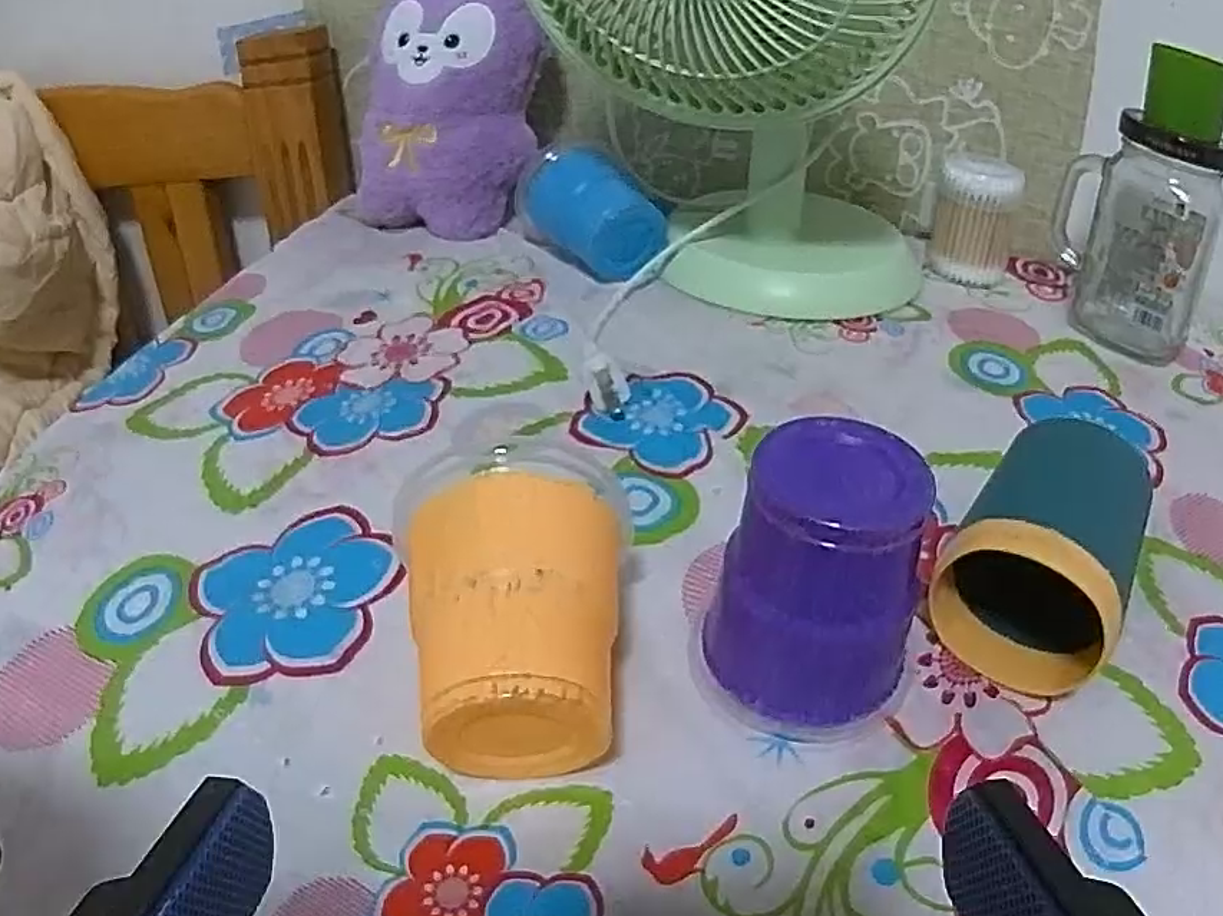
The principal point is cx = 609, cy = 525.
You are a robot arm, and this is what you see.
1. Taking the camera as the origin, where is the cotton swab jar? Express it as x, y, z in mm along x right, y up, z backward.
(236, 206, -494)
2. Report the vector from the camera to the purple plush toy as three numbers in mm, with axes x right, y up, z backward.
(-103, 290, -523)
